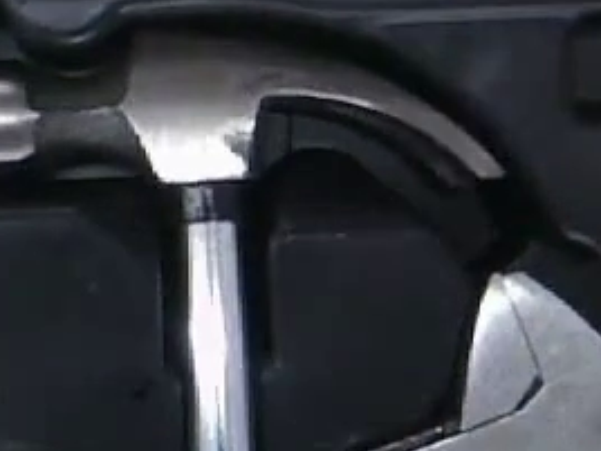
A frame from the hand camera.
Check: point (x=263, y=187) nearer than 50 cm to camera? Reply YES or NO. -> YES
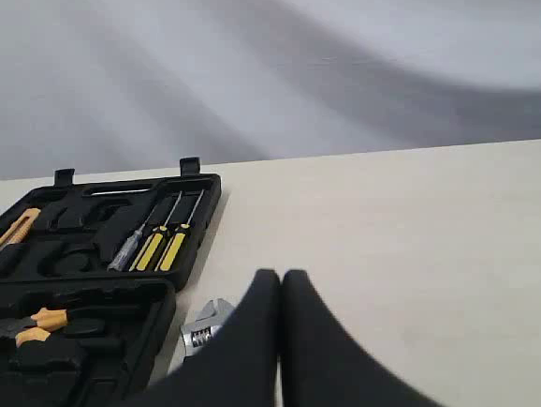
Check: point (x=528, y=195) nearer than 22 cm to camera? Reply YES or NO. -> NO
